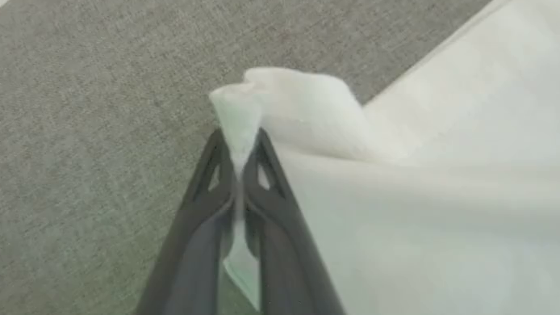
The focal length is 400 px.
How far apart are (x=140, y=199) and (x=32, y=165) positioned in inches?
1.65

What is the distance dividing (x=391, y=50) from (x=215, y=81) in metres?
0.06

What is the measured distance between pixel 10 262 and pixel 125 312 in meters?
0.04

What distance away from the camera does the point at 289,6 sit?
12.9 centimetres

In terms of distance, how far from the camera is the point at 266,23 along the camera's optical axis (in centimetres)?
12.8

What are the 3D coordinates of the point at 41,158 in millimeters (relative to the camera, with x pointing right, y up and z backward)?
(-81, -1, -126)

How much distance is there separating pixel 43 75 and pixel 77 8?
0.091 feet

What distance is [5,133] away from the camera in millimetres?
128

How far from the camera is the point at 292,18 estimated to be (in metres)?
0.13

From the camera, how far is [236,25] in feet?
0.42

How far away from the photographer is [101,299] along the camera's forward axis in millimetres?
119

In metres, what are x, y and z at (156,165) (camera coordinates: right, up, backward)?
(-0.040, -0.002, -0.124)

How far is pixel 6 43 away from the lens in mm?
133

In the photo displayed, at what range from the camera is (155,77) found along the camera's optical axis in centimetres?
12.8

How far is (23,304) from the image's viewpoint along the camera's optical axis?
0.12 metres

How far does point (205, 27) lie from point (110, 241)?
0.250ft

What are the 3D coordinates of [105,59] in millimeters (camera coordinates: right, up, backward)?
(-61, 34, -130)

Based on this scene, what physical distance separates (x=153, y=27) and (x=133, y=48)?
0.40 inches
